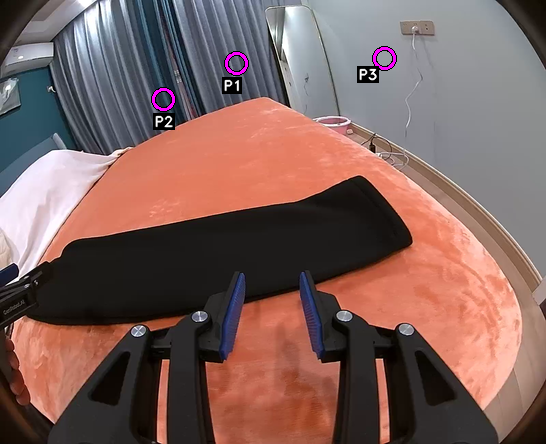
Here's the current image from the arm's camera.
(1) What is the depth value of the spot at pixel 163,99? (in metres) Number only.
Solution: 1.57
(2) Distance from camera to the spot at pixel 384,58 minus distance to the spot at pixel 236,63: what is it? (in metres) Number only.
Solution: -0.59
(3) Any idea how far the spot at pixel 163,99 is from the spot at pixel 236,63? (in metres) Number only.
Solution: 0.76
